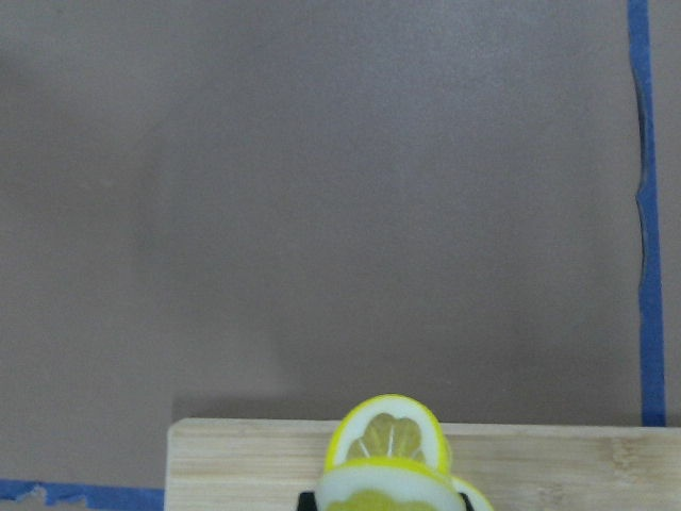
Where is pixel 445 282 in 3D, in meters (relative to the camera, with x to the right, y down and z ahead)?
(0.048, 0.013, 0.228)

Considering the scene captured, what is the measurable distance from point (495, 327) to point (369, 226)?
7.4 centimetres

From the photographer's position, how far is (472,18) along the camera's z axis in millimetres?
243

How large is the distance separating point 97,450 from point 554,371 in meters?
0.211

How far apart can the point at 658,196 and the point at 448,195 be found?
9.6 centimetres

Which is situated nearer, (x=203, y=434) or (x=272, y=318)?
(x=203, y=434)

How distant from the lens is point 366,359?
0.738 ft

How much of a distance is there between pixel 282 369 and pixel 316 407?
0.075 feet

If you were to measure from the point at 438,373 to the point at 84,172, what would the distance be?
0.197 metres

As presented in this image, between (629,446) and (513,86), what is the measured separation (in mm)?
167

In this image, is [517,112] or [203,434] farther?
[517,112]

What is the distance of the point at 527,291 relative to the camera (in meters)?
0.225

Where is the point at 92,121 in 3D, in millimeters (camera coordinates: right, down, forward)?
(-125, -66, 247)

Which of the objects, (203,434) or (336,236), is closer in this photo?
(203,434)

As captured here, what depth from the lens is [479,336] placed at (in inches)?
8.81

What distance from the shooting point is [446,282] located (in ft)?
0.747

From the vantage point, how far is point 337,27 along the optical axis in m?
0.246

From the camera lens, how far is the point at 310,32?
247mm

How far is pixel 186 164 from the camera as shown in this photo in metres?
0.241

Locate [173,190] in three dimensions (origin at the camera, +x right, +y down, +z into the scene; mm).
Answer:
(-82, -31, 240)

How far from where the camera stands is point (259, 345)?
0.749ft
